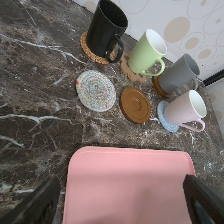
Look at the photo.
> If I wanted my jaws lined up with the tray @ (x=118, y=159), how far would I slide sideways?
left 0.5 cm
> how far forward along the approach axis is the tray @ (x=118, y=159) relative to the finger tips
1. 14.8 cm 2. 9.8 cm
1
